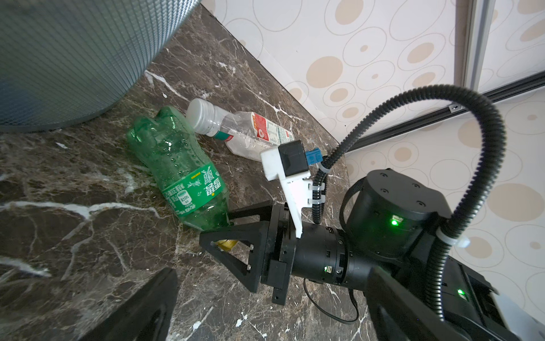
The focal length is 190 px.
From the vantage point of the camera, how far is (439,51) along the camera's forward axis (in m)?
0.509

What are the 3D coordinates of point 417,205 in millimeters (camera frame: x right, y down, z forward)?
(118, 26, 152)

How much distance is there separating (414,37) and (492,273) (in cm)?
66.2

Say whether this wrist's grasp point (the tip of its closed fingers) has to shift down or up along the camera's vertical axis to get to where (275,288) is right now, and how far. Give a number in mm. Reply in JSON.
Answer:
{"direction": "down", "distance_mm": 53}

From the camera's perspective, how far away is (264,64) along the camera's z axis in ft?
1.717

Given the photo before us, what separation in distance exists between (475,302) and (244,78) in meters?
0.444

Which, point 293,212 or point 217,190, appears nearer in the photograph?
point 293,212

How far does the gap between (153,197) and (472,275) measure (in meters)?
0.339

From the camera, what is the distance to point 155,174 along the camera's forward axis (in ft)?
0.614

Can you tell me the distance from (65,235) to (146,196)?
0.213ft

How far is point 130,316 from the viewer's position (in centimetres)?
6.5

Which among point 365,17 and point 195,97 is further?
point 365,17

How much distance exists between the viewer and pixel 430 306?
0.509 ft

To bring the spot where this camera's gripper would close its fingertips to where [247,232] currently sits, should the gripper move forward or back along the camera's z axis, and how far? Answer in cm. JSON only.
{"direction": "forward", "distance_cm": 9.1}

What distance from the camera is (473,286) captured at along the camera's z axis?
0.603 ft

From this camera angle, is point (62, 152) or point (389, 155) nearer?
point (62, 152)

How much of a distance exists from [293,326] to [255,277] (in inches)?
8.63

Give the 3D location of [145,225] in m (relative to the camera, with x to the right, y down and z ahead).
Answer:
(-0.130, 0.053, 0.199)

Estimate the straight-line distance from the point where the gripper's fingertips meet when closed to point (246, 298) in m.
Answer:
0.216

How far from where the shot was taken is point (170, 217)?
0.219 meters

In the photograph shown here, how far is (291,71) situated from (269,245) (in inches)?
19.74

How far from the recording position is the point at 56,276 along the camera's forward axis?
14.5 centimetres

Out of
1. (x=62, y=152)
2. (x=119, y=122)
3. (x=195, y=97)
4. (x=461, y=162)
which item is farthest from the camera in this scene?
(x=461, y=162)

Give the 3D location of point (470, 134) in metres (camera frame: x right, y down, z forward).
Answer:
(0.693, -0.117, 0.659)

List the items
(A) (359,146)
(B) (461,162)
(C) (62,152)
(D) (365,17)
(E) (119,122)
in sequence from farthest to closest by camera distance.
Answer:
(A) (359,146)
(B) (461,162)
(D) (365,17)
(E) (119,122)
(C) (62,152)

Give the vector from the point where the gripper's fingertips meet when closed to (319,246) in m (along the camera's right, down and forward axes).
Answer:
(0.051, 0.023, 0.101)

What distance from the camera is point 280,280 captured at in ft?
0.574
